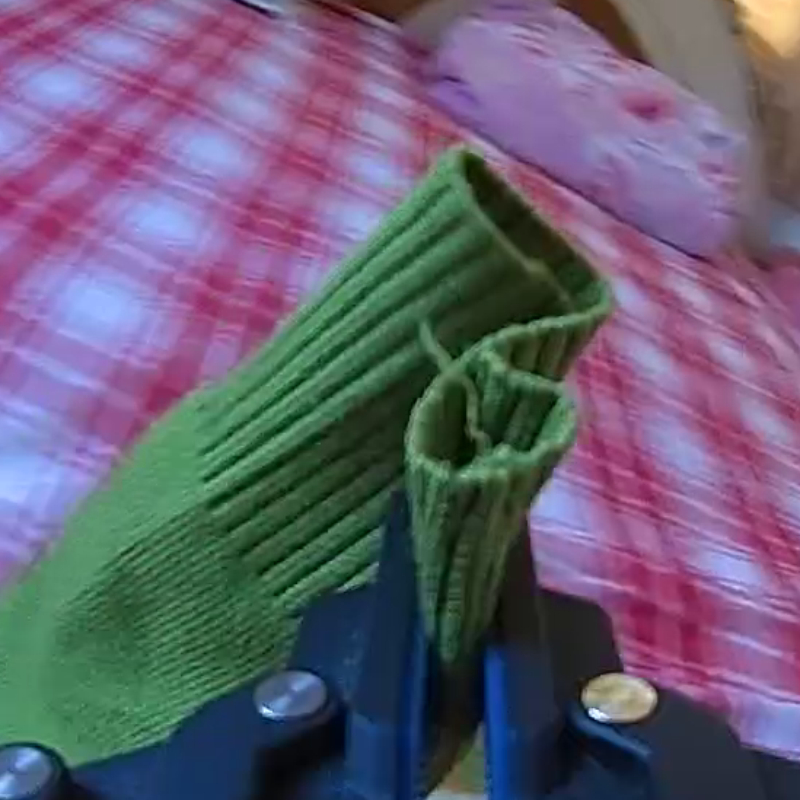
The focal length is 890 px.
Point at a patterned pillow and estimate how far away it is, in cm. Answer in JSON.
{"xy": [520, 75], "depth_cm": 143.3}
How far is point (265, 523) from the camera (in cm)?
11.8
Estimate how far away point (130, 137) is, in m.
0.755
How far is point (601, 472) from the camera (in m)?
0.684
